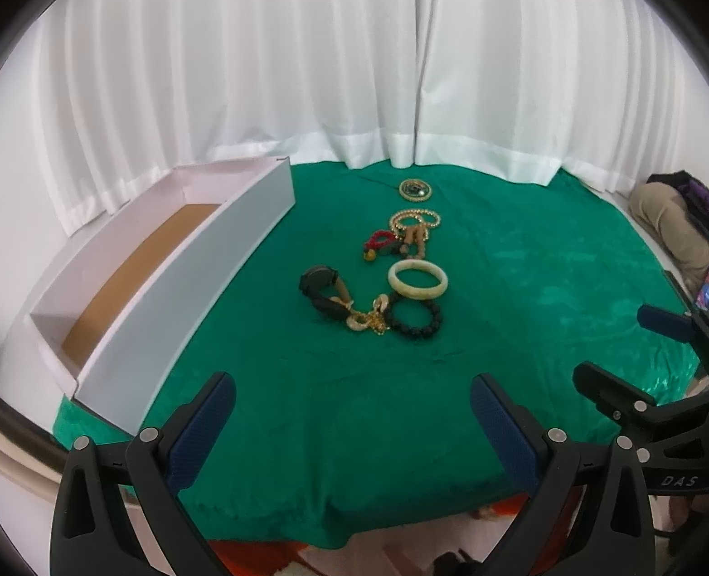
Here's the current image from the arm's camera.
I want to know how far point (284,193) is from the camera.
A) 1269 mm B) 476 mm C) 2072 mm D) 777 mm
B
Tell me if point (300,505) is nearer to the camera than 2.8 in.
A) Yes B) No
B
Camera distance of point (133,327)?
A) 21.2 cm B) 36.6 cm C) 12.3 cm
A
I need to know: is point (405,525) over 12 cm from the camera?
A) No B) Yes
B
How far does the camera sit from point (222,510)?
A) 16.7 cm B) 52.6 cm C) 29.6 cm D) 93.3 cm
A
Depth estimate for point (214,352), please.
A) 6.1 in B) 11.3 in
B
